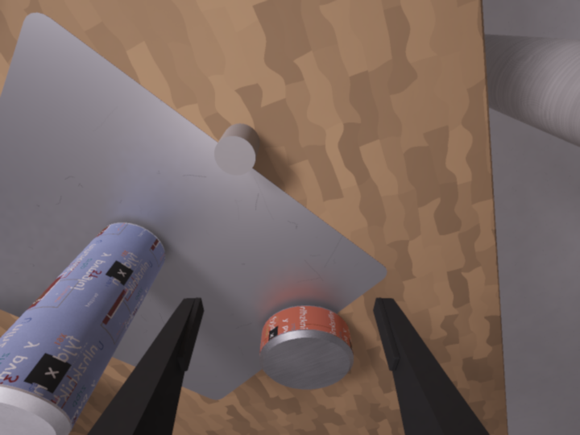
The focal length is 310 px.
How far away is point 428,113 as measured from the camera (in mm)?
196

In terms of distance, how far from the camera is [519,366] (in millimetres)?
1436

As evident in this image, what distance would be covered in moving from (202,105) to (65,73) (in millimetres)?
82

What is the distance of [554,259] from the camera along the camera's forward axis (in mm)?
1107

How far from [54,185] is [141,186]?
6.4 centimetres

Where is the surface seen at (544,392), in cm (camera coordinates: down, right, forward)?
(86.8, 126.3, 154.6)

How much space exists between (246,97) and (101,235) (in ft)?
0.474

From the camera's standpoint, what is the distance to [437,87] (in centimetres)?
18.8

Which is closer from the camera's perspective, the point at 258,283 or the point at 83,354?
the point at 83,354

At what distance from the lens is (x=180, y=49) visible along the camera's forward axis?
0.180 meters

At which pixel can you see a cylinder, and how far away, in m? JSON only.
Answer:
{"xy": [237, 149], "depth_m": 0.182}

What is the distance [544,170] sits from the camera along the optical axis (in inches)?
36.66

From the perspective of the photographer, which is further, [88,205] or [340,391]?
[340,391]

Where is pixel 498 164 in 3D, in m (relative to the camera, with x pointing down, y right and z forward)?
(-0.156, 0.617, 0.924)

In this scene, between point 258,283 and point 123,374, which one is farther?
point 123,374

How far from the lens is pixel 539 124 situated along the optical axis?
32.8 cm

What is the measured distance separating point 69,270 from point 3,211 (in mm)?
102

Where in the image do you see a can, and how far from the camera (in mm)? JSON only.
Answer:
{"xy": [74, 331], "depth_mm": 162}

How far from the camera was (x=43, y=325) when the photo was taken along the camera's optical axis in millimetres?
157
